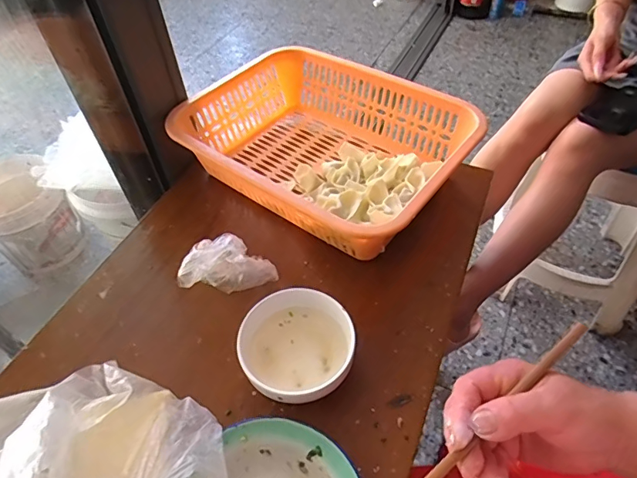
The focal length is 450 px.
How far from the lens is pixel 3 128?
1932 millimetres

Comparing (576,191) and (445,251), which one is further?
(576,191)

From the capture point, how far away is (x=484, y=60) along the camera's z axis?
2045 millimetres

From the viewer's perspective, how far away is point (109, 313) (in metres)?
0.549

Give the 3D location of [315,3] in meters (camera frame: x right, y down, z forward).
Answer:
(-0.015, -1.320, 2.524)

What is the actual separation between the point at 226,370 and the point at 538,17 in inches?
98.19

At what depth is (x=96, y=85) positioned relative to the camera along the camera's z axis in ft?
1.986

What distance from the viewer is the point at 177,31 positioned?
2.335 m

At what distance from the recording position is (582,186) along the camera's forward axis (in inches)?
29.73

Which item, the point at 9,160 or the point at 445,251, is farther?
the point at 9,160

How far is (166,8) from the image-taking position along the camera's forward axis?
2.467 meters

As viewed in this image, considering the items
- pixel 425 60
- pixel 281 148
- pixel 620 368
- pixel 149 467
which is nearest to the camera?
pixel 149 467

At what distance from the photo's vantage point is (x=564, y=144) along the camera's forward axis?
71.9 cm

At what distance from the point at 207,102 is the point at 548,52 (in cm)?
197.8

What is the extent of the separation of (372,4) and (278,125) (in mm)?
1984

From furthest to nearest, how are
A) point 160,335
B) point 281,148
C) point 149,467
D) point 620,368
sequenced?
point 620,368
point 281,148
point 160,335
point 149,467

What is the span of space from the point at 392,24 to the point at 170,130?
6.552 ft

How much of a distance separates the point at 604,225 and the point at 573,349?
476mm

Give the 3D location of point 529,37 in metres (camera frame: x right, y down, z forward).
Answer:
(1.014, -0.969, 2.165)

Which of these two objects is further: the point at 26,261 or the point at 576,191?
the point at 26,261

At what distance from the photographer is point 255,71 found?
724 mm

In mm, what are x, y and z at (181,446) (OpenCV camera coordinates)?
(-118, 179, 388)

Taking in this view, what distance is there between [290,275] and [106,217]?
0.626m
